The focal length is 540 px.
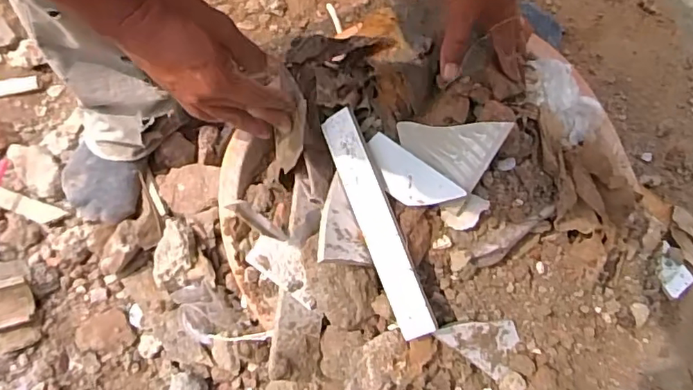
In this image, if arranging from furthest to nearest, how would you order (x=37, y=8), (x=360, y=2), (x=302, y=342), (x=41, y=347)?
(x=360, y=2), (x=41, y=347), (x=37, y=8), (x=302, y=342)

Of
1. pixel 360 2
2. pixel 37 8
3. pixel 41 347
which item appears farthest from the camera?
pixel 360 2

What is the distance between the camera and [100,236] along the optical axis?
685 mm

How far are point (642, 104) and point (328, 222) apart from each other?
20.02 inches

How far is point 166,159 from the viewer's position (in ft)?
2.402

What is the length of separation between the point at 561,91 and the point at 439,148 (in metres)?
0.170

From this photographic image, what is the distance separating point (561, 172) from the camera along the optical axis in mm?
526

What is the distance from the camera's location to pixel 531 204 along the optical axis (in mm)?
542

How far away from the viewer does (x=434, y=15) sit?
0.560 m

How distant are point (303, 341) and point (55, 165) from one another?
1.441 ft

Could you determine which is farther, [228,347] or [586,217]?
[228,347]

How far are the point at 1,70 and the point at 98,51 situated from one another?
308 mm

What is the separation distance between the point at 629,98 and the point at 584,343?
1.186ft

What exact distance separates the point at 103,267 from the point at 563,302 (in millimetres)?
528

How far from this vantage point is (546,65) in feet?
1.931

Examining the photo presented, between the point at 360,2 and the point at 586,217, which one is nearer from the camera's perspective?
the point at 586,217

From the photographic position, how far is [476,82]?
55.2cm

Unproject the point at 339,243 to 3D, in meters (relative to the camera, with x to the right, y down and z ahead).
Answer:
(-0.005, 0.042, 0.471)

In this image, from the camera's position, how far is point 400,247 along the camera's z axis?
477 millimetres

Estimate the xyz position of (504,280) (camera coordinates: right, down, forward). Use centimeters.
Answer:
(16.0, 8.7, 53.6)

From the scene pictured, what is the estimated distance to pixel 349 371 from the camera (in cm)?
48.8

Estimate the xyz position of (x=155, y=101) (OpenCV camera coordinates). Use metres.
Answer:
(-0.225, -0.110, 0.667)

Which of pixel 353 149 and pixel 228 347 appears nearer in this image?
pixel 353 149
